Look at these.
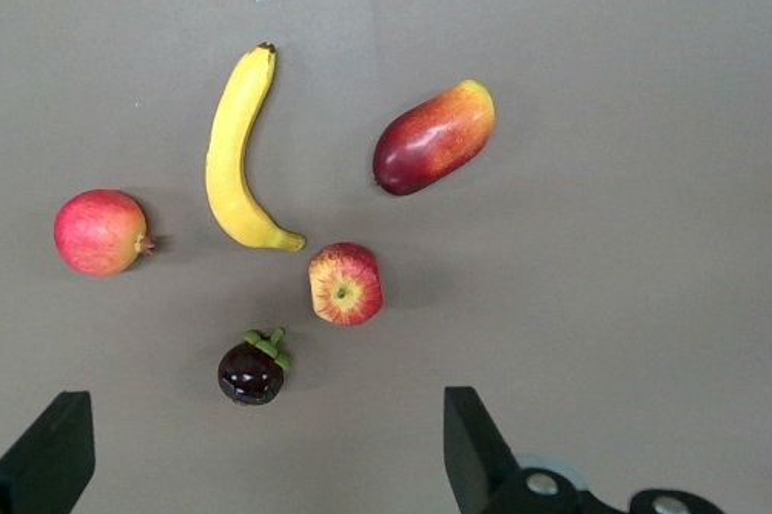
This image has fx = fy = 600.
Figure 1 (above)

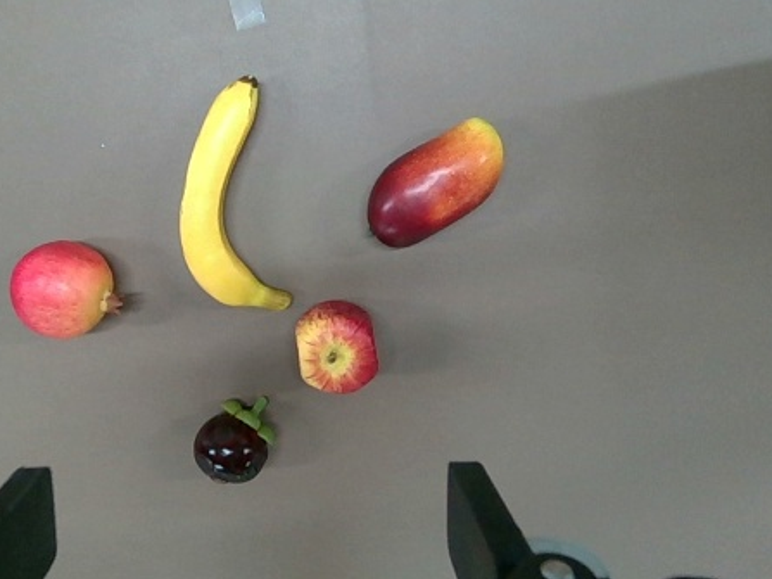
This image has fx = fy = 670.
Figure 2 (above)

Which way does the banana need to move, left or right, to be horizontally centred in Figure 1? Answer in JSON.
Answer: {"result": "right"}
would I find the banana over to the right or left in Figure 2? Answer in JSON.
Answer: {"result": "left"}
